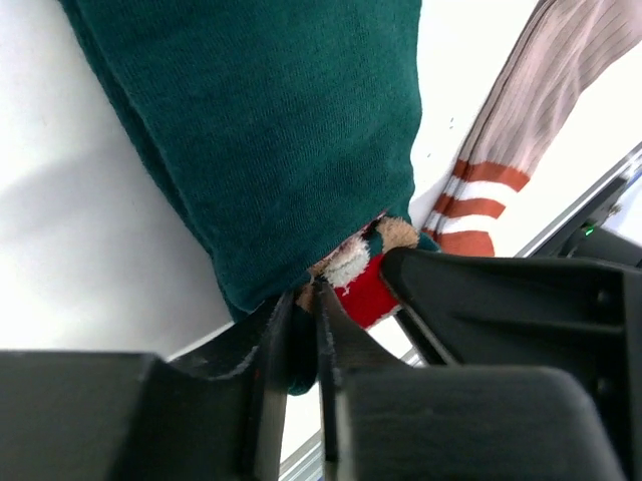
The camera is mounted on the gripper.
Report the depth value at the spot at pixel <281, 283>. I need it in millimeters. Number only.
127
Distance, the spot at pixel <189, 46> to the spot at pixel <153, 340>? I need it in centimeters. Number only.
8.9
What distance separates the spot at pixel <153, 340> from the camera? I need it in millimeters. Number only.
126
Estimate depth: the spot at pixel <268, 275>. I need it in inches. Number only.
4.8
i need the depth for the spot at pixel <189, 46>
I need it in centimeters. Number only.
8.0
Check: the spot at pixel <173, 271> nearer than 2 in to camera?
no
